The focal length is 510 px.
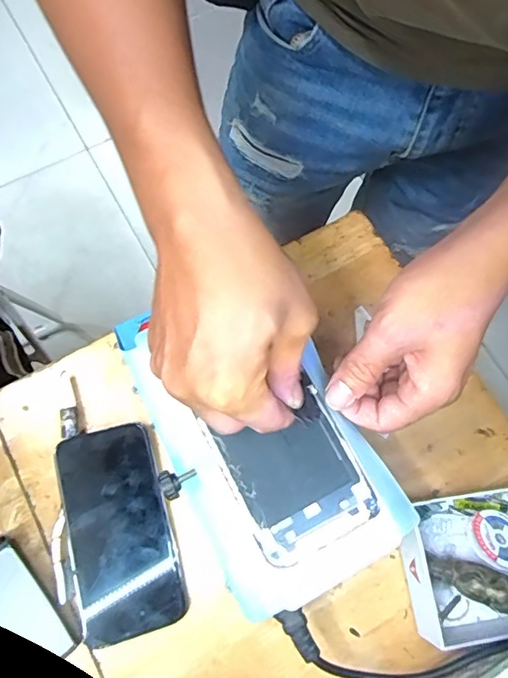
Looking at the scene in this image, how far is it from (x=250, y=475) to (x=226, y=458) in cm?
1.8

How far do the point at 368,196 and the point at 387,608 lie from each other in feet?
1.67

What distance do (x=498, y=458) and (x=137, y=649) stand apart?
34.0 centimetres

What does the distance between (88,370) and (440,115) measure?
398 mm

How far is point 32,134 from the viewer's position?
1.33 metres

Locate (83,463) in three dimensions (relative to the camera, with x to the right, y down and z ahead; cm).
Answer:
(-13.9, 10.1, 41.3)

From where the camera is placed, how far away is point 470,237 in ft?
0.91

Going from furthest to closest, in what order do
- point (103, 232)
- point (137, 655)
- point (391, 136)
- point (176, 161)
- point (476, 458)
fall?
point (103, 232), point (391, 136), point (476, 458), point (137, 655), point (176, 161)

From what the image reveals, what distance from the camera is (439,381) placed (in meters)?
0.28

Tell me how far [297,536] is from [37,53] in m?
1.53

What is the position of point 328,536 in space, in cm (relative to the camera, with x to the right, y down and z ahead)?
(4.4, 11.5, 29.7)

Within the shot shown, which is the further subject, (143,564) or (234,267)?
(143,564)

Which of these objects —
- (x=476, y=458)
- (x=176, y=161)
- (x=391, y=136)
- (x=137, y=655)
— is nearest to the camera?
(x=176, y=161)

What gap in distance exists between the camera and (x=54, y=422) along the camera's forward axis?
1.446 ft

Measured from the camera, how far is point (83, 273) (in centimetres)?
123.4

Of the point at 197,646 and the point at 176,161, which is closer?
the point at 176,161

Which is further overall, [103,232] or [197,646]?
[103,232]

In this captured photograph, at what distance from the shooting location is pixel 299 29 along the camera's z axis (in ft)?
1.47

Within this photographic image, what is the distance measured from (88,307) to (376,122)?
0.88 meters

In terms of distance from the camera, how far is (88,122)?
133.8 centimetres

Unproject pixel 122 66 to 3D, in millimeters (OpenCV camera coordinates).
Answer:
(-60, -125, 233)

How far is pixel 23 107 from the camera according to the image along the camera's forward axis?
1354 mm

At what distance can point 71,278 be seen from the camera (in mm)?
1228
